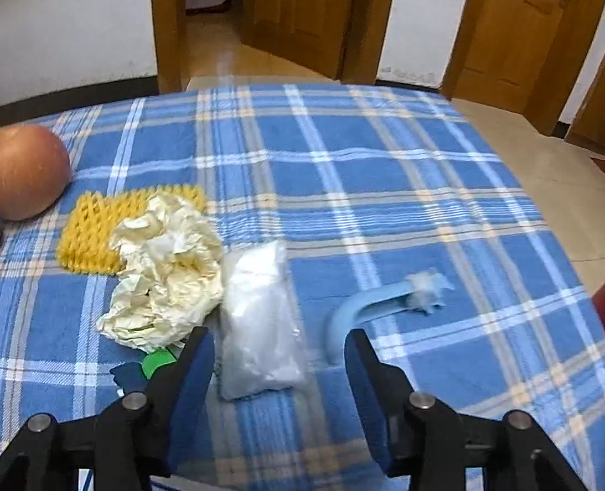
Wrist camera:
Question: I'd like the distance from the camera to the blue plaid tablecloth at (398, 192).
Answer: 23.4 centimeters.

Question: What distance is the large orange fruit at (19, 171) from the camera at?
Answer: 15.2 centimeters.

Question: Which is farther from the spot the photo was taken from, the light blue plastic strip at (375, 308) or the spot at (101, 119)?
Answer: The spot at (101, 119).

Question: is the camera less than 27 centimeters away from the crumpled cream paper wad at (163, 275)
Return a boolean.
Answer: True

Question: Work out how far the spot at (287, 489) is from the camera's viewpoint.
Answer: 11.4 centimeters.

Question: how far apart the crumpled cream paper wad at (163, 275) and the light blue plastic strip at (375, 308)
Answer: 10.7 centimeters.

